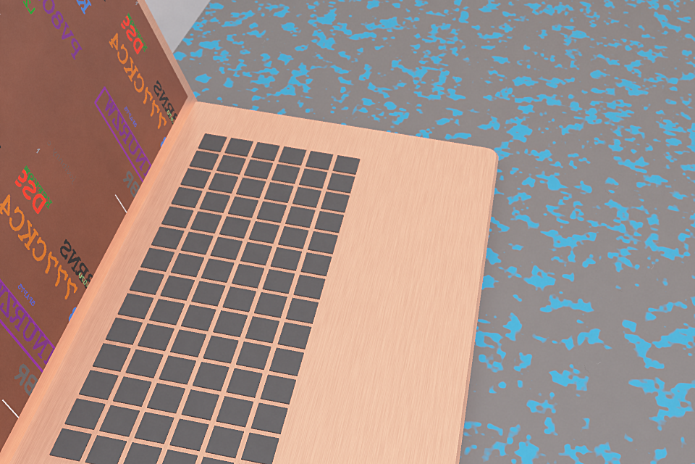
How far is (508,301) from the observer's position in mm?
581

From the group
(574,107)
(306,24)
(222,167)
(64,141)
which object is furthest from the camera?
(306,24)

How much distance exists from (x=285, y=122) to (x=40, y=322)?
243mm

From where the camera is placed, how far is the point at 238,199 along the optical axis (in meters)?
0.616

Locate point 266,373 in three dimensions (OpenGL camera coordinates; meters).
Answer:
(-0.045, -0.078, -0.521)

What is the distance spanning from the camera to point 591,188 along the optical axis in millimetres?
658

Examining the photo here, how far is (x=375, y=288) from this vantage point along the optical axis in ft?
1.864

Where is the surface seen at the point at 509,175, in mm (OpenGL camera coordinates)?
(114, 39, -664)

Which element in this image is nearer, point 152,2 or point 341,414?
point 341,414

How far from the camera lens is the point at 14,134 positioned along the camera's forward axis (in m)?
0.503

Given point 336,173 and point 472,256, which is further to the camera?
point 336,173

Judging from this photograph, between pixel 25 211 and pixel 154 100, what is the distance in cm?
15.8

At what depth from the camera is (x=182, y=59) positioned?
2.439ft

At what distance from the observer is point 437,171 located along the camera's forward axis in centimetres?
64.5

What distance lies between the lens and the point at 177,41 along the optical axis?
104.1cm

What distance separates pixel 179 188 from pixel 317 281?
121 millimetres

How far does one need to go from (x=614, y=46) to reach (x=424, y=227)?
0.952 feet
